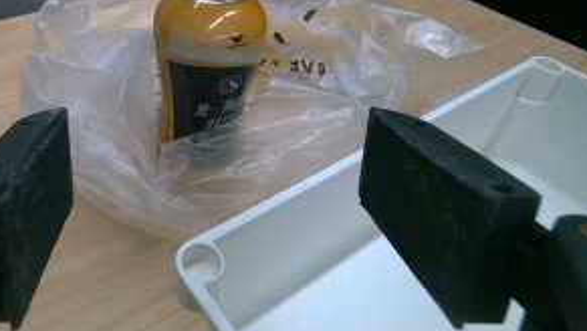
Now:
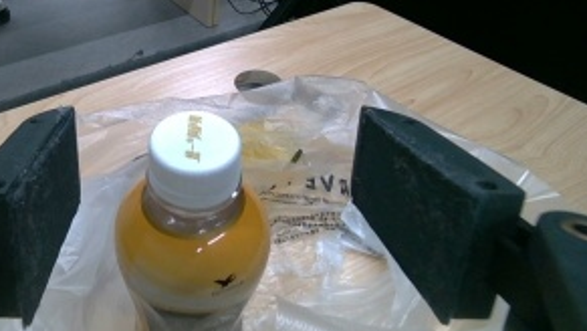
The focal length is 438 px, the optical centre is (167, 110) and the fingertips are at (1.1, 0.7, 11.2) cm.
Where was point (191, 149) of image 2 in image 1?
out of view
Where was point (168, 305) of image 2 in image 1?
[193, 60]
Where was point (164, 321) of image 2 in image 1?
[187, 78]
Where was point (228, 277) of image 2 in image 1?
[239, 36]
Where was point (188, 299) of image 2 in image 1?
[209, 52]
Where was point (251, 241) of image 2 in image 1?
[255, 15]
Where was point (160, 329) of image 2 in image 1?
[183, 88]
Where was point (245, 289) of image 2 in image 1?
[250, 52]
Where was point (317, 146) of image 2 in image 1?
[299, 33]
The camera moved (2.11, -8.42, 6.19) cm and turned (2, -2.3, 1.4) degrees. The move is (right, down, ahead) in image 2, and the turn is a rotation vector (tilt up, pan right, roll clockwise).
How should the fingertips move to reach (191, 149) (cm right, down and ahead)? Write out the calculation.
Same point in image 1: out of view, so can't triangulate
Estimated depth ≈ 13.5 cm
Right of the camera = (x − centre x) × depth ÷ focal length = (191 − 167) × 13.5 ÷ 438 = 0.7 cm
Down from the camera = (y − centre y) × depth ÷ focal length = (149 − 110) × 13.5 ÷ 438 = 1.2 cm
Offset = (right, down, depth) − fingertips = (0.7, 1.2, 13.5) − (1.1, 0.7, 11.2) = (-0.4, 0.5, 2.3) cm
Would closing now pinch that exact spot? no
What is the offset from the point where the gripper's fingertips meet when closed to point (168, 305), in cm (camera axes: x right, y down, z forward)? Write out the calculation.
Same point in image 1: (193, 60)
Lens distortion: small
Corrected for the turn = (193, 60) rotated by (-2, 2.3, -1.4) degrees = (210, 74)
Shift in y = 74 − 305 = -231 px
Pixels from centre = 74 − 110 = -36 px
Depth = (focal length × move down − pixels from centre × move ahead) ÷ shift = (438 × (-8.42) − (-36) × 6.19) ÷ (-231) = (-3687.96 − (-222.84)) ÷ (-231) = -3465.12 ÷ (-231) = 15.0 cm
Right of the camera = (x − centre x) × depth ÷ focal length = (168 − 167) × 15.0 ÷ 438 = 0.0 cm
Down from the camera = (y − centre y) × depth ÷ focal length = (305 − 110) × 15.0 ÷ 438 = 6.7 cm
Offset = (right, down, depth) − fingertips = (0.0, 6.7, 15.0) − (1.1, 0.7, 11.2) = (-1.1, 6.0, 3.8) cm
Would closing now pinch that exact spot? no
